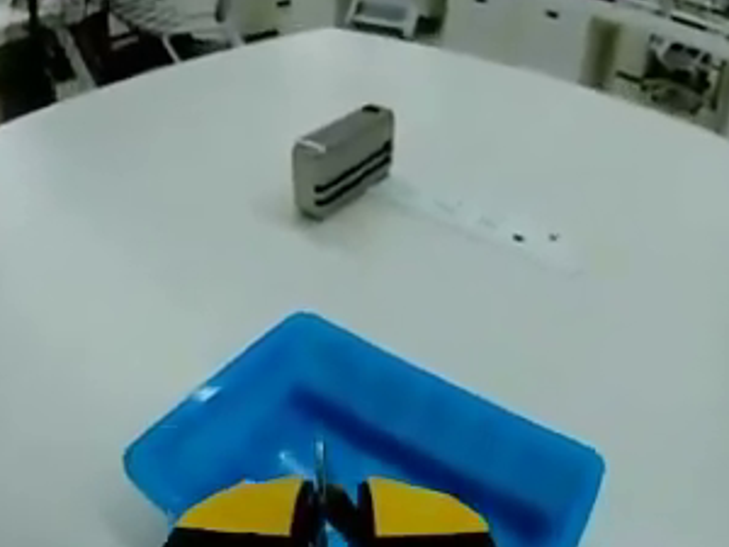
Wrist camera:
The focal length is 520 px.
The camera is separated from the surface at 608,52 by 255 cm.
In this image, the depth of the surface at 479,137 is roughly 59 cm.
Judging by eye, the surface at 402,18 is 265 cm from the camera.
Between the surface at 355,368 and the surface at 564,395, the nearer to the camera turns out to be the surface at 355,368.
